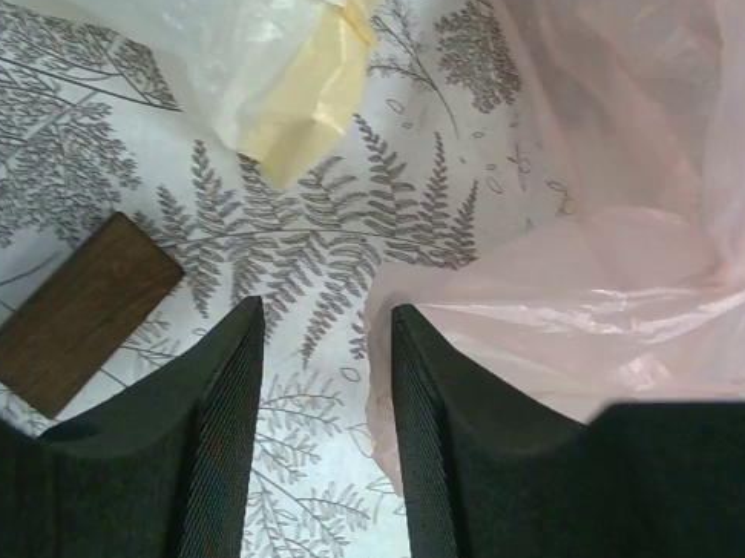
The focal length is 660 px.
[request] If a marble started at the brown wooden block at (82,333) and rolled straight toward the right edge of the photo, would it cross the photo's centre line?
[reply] Yes.
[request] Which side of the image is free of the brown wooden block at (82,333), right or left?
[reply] Right.
